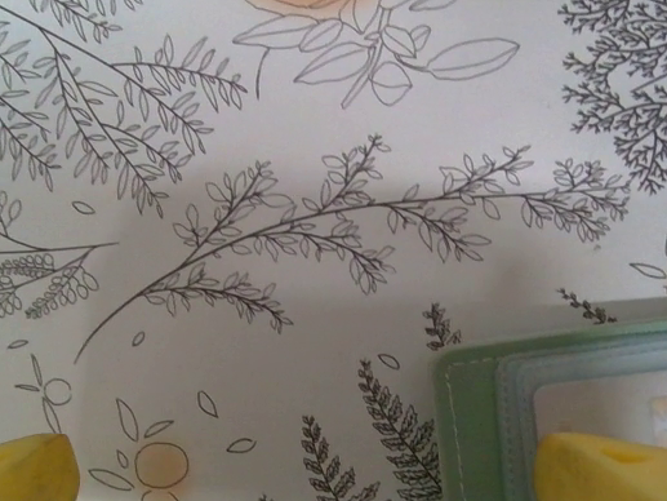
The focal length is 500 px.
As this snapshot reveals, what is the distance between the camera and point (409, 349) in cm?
11.2

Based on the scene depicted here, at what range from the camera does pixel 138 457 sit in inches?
4.47

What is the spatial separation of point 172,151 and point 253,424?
0.216ft

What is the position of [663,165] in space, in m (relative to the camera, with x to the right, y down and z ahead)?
(0.072, -0.018, 0.112)

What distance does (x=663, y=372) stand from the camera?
10.1 centimetres

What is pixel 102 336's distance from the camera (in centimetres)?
11.6

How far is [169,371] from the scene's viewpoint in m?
0.11

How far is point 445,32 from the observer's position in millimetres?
116

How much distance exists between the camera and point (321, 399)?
11.3cm

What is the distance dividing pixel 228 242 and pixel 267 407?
39 mm

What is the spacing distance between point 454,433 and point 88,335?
86 mm

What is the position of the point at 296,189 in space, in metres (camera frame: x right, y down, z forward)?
(-0.009, -0.014, 0.115)

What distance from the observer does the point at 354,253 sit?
0.374ft

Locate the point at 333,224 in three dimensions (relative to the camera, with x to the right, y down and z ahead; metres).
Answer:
(0.000, -0.006, 0.115)

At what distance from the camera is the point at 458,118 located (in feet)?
0.38

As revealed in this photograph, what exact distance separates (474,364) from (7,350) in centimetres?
10.8

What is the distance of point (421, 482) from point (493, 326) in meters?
0.04
